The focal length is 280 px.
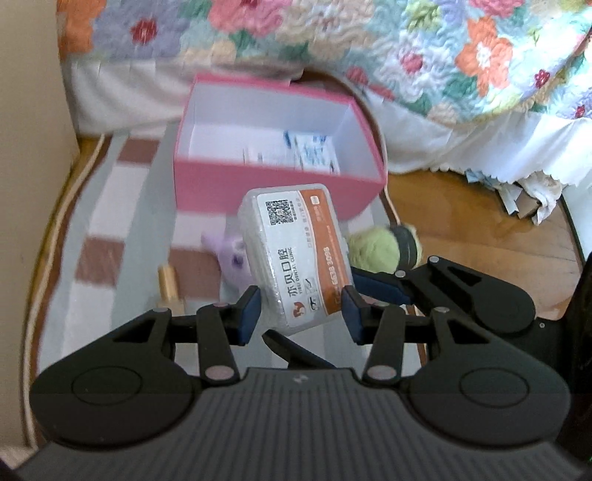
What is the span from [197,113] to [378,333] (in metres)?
0.463

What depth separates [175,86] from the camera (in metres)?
0.401

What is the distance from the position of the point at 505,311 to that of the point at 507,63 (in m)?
0.504

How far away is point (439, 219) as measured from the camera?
1.776 ft

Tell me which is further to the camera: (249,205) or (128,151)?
(128,151)

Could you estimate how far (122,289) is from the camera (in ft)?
0.908

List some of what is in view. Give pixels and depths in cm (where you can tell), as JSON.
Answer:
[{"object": "pink cardboard box", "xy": [274, 181]}, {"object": "orange-and-white label", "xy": [296, 259], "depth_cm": 14.8}]

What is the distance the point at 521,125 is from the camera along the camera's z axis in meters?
0.472

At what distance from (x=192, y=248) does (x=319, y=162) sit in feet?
0.844

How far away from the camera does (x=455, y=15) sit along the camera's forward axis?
271 mm

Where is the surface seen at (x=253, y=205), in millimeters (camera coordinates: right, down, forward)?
(-24, -12, 148)

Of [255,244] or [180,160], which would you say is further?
[180,160]

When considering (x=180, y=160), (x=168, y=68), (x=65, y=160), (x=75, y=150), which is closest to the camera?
(x=180, y=160)

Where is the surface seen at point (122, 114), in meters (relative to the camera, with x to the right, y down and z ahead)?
(-0.298, -0.191, 0.372)

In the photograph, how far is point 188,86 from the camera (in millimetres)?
416

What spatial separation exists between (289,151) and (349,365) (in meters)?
0.353

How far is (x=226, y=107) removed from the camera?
42.9 centimetres

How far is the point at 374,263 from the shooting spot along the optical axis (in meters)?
0.356
